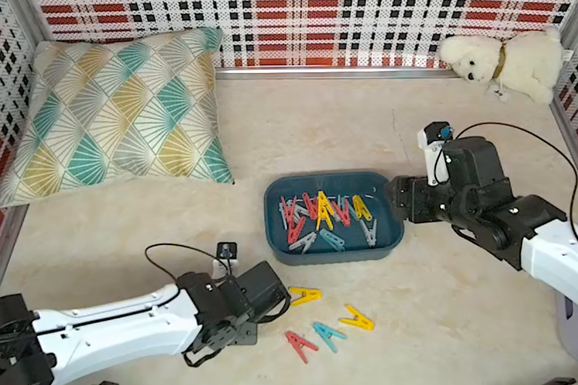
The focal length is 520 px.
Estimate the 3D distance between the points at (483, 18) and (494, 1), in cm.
5.2
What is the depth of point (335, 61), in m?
1.282
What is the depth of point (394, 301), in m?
0.894
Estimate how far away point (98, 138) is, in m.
0.924
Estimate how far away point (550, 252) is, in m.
0.550
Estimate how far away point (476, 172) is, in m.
0.641
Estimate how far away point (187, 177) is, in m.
0.948
